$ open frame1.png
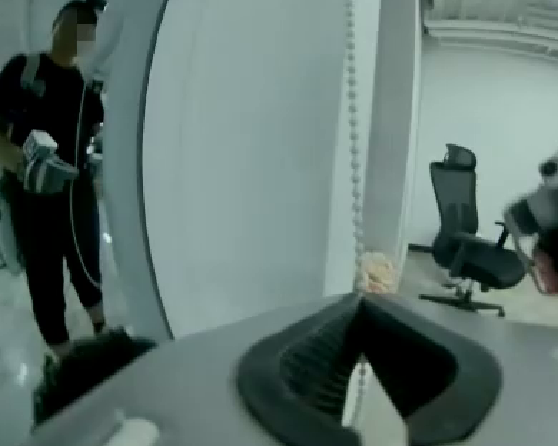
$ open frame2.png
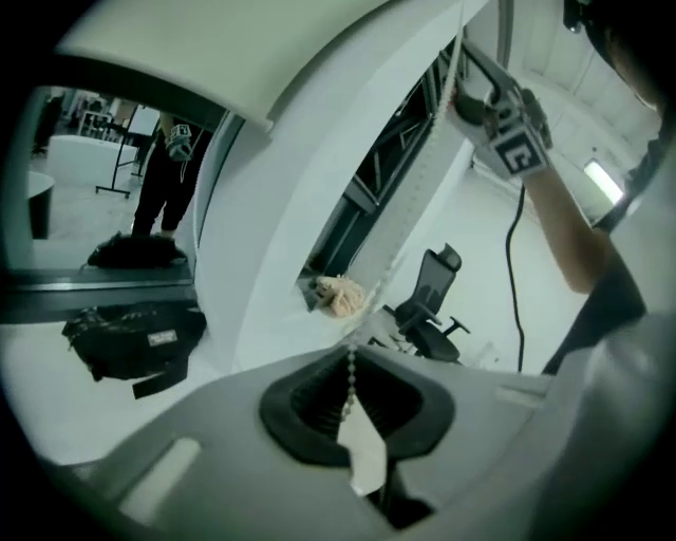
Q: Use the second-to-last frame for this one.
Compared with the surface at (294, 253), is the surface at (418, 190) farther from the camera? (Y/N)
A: Y.
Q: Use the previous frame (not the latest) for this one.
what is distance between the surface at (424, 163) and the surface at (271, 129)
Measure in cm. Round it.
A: 230
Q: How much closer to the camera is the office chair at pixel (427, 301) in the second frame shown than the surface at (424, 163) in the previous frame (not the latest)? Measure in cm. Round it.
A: 63
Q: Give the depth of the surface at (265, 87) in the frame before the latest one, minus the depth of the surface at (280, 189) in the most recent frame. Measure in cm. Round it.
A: -3
